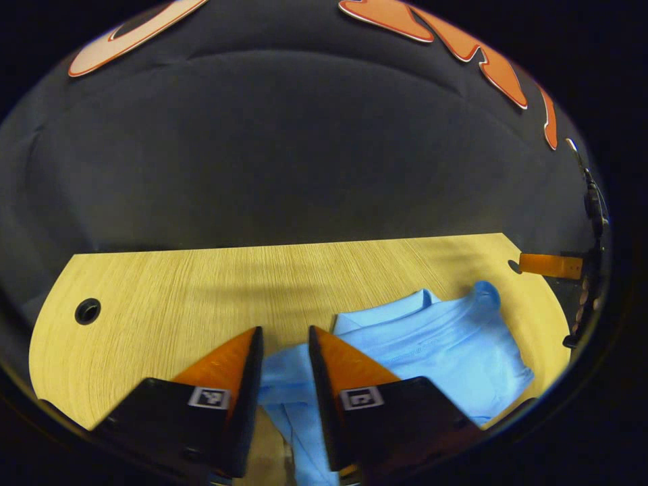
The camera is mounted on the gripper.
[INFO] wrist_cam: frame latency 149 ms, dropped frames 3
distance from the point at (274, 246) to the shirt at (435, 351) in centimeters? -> 26.9
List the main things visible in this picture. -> Gripper fingers, blue cloth, wooden tabletop, dark backdrop with orange lettering
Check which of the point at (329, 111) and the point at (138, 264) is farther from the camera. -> point at (138, 264)
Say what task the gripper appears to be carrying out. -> Handling or folding a piece of clothing
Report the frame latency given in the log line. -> The frame latency is 149 ms.
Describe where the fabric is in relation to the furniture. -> The blue fabric is on the wooden tabletop
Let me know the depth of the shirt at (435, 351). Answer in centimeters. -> 18.9
